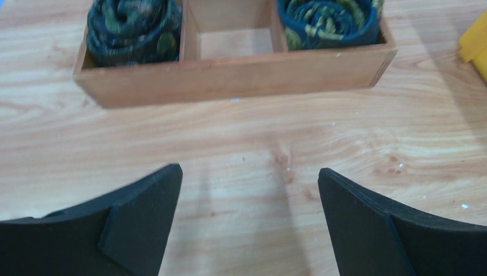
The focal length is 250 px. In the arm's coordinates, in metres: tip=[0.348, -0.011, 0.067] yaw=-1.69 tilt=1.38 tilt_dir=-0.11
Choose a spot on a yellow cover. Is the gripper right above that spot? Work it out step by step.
Yellow cover: at (474, 37)
Going straight down, the gripper lands at: (251, 196)
Error right in the image ≈ 0.204 m
Error up in the image ≈ 0.138 m
Image right, in the arm's axes = (cos(yaw), sin(yaw)) = (cos(-1.69), sin(-1.69)) = (-0.119, -0.993)
Image up, in the arm's axes = (-sin(yaw), cos(yaw)) = (0.993, -0.119)
Move = error right × image right + error up × image up = 0.204 × (-0.119, -0.993) + 0.138 × (0.993, -0.119) = (0.113, -0.219) m
Goal = tip + move = (0.348, -0.011) + (0.113, -0.219) = (0.461, -0.230) m
Distance to move = √(0.113² + (-0.219)²) = 0.246 m
Lined up (within 0.02 m)? 0.246 ≥ 0.02, so no
